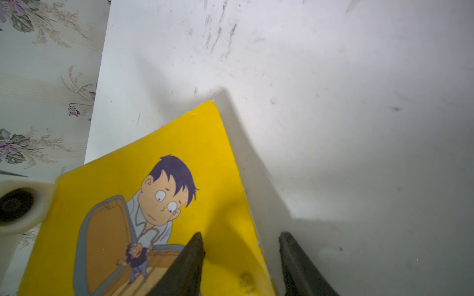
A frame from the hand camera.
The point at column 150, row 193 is 0.034 m above the work surface.
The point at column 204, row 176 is 0.019 m above the work surface.
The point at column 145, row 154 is 0.031 m above the work surface.
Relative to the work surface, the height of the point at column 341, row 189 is 0.000 m.
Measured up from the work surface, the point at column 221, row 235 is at 0.023 m.
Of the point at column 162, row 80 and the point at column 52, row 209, the point at column 162, row 80 is lower.
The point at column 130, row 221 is 0.042 m above the work surface.
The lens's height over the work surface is 0.094 m.
